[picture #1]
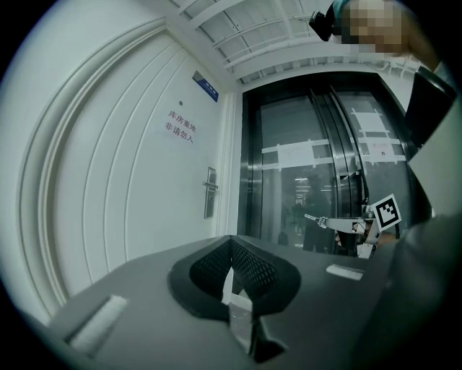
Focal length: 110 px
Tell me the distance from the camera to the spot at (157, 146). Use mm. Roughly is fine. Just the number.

420

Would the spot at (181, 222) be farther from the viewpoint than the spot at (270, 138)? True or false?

false

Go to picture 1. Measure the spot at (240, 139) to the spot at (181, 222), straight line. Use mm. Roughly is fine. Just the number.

921

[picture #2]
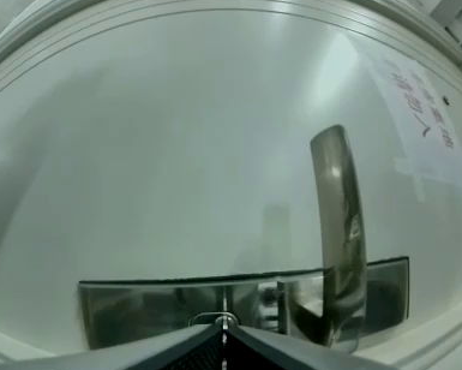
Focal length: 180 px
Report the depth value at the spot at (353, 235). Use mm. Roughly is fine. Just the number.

79

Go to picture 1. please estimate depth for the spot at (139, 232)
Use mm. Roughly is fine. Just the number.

335

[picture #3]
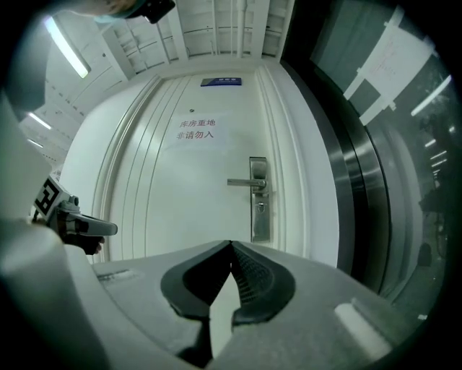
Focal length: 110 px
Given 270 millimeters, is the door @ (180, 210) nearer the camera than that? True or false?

false

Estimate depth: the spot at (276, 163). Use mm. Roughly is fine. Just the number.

398

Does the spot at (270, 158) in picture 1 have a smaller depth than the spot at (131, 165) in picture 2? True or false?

false

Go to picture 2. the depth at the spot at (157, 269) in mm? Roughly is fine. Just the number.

128

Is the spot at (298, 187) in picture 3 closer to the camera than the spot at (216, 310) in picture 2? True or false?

false

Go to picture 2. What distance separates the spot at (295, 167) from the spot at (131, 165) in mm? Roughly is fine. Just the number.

152

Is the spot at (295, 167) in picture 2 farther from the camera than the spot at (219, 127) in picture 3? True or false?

false

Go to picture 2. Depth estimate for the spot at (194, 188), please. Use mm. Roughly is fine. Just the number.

154

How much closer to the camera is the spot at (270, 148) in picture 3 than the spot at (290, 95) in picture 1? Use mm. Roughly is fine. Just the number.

579

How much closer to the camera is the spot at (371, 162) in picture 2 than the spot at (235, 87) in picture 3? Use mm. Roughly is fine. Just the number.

401

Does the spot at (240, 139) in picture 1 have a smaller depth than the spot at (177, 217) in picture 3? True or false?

false

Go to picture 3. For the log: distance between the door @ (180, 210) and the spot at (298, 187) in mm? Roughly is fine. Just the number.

442

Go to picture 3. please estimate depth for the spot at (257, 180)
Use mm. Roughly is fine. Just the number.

348

